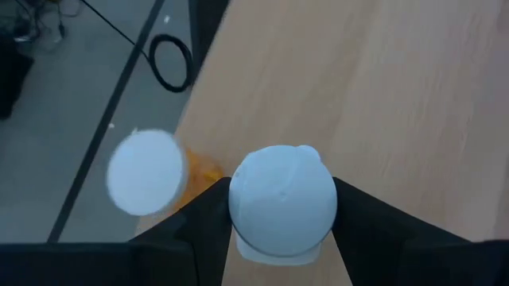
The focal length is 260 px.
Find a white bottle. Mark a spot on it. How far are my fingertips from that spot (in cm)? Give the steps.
Where the fingertips would meet: pixel (280, 190), depth ≈ 11.0 cm
White bottle: pixel (282, 202), depth ≈ 8.8 cm
Ahead = object depth - fingertip depth = 8.8 - 11.0 = -2.2 cm
Right of the fingertips ≈ -0.1 cm
Down from the fingertips ≈ 0.1 cm
Straight-line distance = sqrt(ahead^2 + right^2 + down^2) = sqrt((-2.2)^2 + (-0.1)^2 + 0.1^2) = 2.2 cm
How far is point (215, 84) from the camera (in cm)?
20.6
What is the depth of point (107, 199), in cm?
137.6
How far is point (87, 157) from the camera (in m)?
1.47
